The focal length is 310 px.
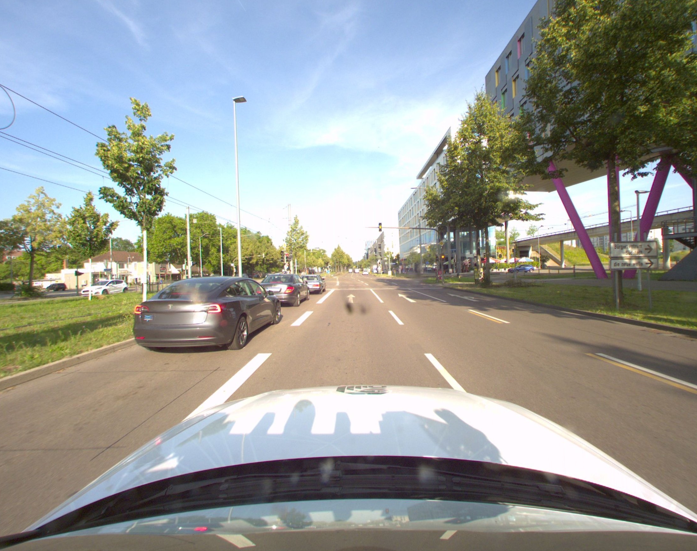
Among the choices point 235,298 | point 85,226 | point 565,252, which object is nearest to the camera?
point 235,298

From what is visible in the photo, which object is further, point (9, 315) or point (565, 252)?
point (565, 252)

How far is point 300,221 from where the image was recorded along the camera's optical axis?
106ft

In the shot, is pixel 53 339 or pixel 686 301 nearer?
pixel 53 339

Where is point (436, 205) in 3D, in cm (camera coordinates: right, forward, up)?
(648, 2218, 506)

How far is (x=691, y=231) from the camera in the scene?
65.0 ft

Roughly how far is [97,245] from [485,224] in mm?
25121

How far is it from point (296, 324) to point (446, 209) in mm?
15832

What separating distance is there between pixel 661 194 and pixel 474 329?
26295 millimetres

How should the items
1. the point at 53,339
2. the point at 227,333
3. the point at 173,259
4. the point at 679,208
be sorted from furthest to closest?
1. the point at 173,259
2. the point at 679,208
3. the point at 53,339
4. the point at 227,333

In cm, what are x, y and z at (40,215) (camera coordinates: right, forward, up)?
(-2993, 3073, 578)

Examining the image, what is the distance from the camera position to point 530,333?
7.04m

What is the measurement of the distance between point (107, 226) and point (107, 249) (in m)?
1.41

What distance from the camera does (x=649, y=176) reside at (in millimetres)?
10881

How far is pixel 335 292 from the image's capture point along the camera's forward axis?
21.3m

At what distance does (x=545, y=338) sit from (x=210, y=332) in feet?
22.2

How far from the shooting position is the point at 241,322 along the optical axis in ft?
20.3

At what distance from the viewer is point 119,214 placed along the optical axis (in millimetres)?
8723

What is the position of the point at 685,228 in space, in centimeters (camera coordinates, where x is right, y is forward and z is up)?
(2543, 2230, 351)

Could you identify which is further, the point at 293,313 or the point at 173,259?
the point at 173,259

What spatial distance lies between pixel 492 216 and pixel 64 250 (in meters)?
43.0

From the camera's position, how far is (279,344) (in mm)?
6565

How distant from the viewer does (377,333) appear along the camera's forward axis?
749 centimetres
